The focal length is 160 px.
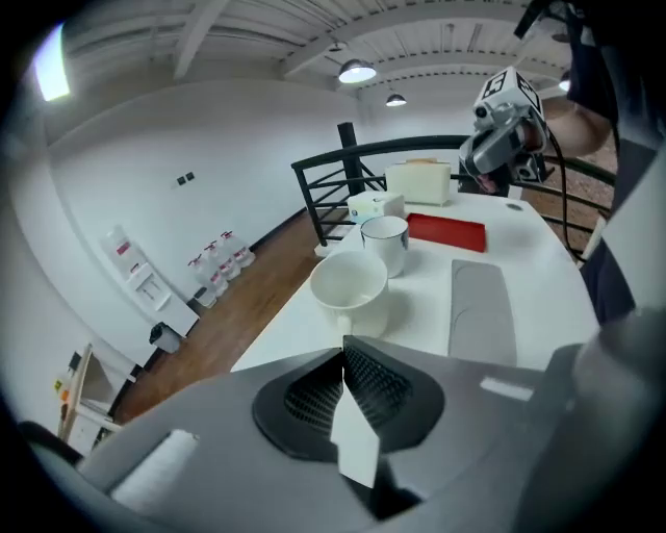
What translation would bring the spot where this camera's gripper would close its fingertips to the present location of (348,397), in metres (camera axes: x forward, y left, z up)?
(0.044, -0.004, -0.106)

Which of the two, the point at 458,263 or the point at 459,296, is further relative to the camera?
the point at 458,263

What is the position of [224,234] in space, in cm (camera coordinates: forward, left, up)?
(183.2, 153.1, 38.1)

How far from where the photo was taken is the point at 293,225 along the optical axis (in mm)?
2716

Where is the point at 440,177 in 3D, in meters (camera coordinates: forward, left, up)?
(0.399, -0.314, 0.263)

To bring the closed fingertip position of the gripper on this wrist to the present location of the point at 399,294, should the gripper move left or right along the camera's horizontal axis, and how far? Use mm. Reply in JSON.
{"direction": "right", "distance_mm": 94}

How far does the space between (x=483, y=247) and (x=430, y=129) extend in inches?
186.52

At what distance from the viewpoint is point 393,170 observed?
1.549 ft

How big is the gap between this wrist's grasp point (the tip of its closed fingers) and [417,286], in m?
0.19

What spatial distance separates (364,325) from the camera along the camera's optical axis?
0.579 feet

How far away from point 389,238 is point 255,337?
1.36m

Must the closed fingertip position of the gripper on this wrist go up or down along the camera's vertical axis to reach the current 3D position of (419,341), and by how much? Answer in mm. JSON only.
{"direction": "down", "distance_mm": 52}

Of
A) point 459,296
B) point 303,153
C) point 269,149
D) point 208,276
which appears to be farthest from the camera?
point 303,153

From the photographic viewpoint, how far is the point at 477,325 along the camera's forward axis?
162 mm

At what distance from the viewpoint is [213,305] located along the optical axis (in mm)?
1566

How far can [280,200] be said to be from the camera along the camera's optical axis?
8.136 ft

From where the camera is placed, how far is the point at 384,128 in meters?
3.43

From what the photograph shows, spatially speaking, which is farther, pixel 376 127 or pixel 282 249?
pixel 376 127

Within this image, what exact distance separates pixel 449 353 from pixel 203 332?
201.2cm

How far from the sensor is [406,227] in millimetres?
231

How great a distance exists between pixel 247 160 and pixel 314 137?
1.52 meters

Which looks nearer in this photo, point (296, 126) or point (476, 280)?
point (476, 280)

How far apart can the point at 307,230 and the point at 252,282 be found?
1.14m

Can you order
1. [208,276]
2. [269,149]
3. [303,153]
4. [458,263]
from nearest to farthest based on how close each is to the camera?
[458,263] < [208,276] < [269,149] < [303,153]

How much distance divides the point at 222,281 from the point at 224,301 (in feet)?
0.98

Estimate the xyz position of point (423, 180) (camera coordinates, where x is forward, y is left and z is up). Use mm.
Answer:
(438, -272, 266)

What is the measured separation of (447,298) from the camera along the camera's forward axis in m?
0.22
